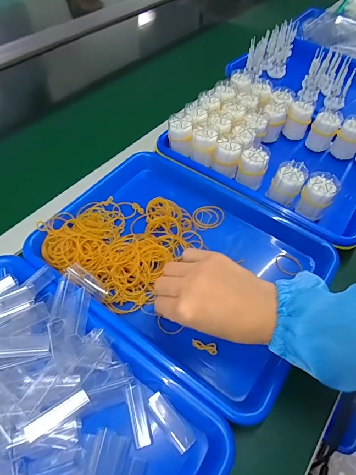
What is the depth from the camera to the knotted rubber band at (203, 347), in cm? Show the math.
Edges: (192, 345), (217, 349)
Actual size across the view ≈ 2.8 cm
Apparent size = √((217 − 192)² + (349 − 345)²) = 25 px
Focal length ≈ 310 px
Depth = focal length × actual size ÷ apparent size = 310 × 2.8 ÷ 25 = 34.7 cm
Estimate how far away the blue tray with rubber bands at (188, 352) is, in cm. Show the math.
Edges: (31, 233), (270, 412)
Actual size across the view ≈ 38.9 cm
Apparent size = √((270 − 31)² + (412 − 233)²) = 299 px
Depth = focal length × actual size ÷ apparent size = 310 × 38.9 ÷ 299 = 40.3 cm
